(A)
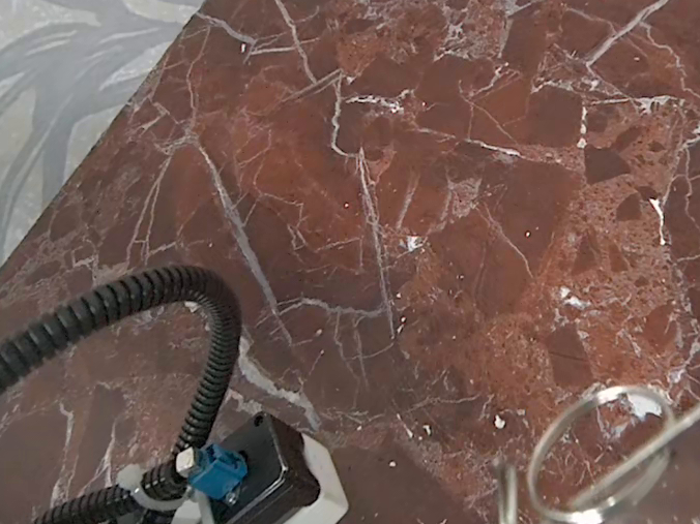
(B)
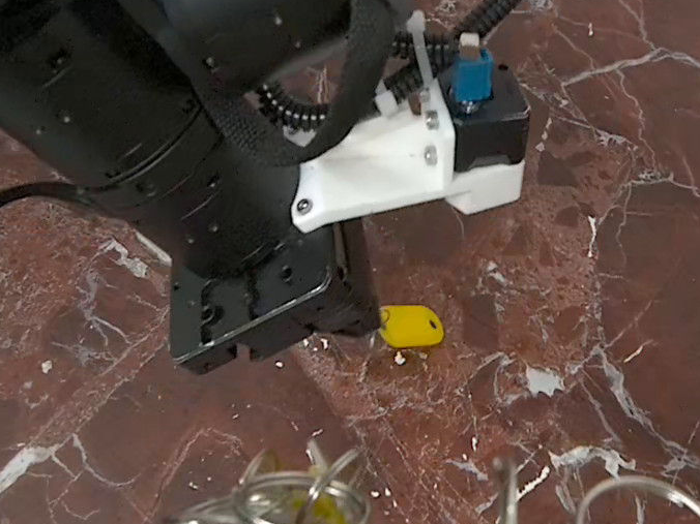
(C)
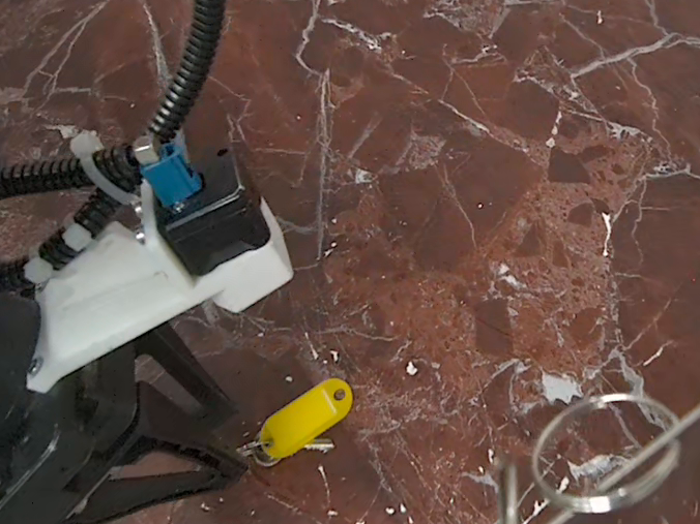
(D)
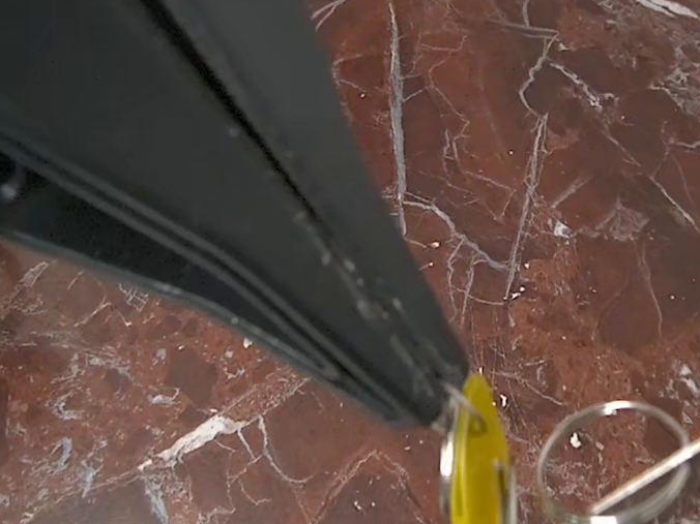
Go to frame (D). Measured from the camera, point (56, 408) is 16.9 inches away.
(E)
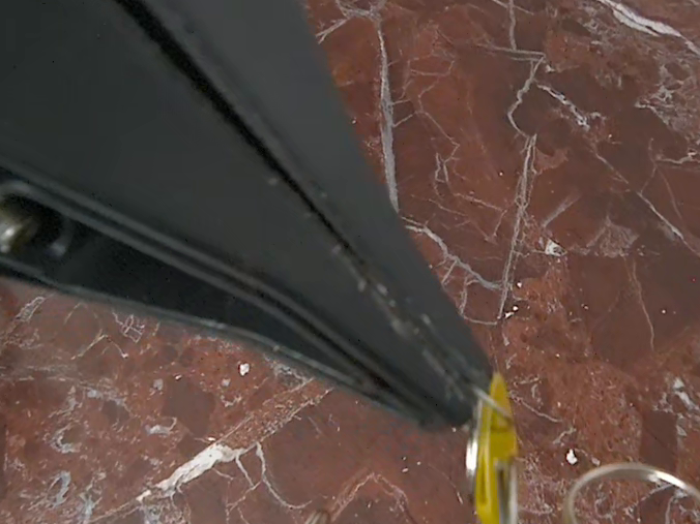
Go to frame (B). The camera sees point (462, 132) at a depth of 9.8 inches.
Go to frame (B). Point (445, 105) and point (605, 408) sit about 7.6 inches from each other.
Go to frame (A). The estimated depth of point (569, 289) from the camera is 14.6 inches.
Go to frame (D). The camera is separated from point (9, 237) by 4.4 inches.
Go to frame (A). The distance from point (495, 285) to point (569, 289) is 1.8 inches.
